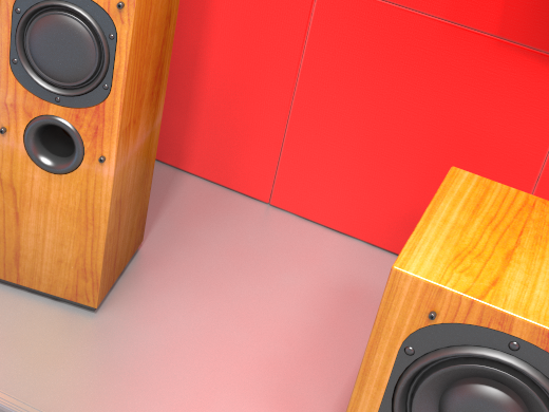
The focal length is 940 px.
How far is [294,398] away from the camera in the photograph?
4.94ft

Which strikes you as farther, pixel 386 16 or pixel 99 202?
pixel 386 16

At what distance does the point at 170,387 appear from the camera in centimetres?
147

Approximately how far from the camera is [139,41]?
137 cm

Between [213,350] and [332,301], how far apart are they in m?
0.28

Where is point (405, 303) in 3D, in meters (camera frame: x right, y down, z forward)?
(0.17, 0.13, 1.24)

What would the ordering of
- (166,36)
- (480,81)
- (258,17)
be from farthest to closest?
(258,17)
(480,81)
(166,36)

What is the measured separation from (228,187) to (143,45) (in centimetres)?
66

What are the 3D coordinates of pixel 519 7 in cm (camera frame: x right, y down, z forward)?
(43, -34, 163)

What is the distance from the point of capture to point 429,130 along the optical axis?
1.79 metres

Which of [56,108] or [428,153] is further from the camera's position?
[428,153]

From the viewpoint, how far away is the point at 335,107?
184 cm

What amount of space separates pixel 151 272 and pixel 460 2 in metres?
0.74

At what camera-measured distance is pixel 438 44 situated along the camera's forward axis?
5.61 feet

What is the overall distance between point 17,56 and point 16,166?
19cm

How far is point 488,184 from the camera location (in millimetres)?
1479

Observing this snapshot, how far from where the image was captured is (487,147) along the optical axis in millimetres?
1757

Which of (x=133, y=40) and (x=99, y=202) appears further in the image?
(x=99, y=202)

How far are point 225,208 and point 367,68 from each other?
1.39ft

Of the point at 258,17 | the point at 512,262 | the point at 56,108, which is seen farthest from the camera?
the point at 258,17

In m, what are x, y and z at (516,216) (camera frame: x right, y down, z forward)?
(0.36, 0.01, 1.41)

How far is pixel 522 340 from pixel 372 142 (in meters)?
0.72

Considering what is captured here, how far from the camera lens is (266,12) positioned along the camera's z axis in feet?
5.96
